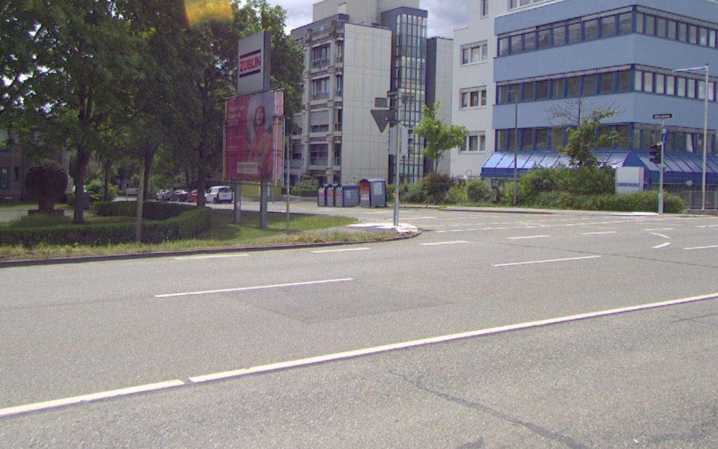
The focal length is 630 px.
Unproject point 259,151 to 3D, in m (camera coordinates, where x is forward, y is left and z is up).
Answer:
(21.94, 3.50, 2.46)

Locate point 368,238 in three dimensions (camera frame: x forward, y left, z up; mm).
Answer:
(14973, -162, -308)

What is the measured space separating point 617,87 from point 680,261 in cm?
3568

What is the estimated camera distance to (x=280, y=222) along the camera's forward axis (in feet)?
72.0

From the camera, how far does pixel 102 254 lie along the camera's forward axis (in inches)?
417

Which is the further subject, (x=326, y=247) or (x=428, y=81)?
(x=428, y=81)

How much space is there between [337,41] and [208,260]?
199ft

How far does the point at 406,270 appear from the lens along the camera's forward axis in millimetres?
9865

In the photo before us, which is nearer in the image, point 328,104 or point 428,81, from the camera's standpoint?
point 328,104

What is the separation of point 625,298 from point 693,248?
6700 mm

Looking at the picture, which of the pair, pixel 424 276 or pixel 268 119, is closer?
pixel 424 276

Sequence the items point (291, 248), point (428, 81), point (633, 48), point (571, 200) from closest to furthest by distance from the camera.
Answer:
point (291, 248) → point (571, 200) → point (633, 48) → point (428, 81)

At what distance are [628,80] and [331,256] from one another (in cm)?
3800

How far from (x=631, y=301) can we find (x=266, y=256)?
5.72m

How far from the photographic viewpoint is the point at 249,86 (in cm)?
2270

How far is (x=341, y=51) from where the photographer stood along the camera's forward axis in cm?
6684

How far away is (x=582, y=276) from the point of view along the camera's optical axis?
9911 millimetres

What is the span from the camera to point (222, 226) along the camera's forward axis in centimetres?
2109

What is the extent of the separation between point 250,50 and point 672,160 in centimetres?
3372

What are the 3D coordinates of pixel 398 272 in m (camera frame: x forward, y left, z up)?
(9.65, -0.56, -0.67)

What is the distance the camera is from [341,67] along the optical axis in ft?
220

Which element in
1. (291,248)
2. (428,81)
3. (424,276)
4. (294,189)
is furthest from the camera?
(428,81)

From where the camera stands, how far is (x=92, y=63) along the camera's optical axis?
1624 cm
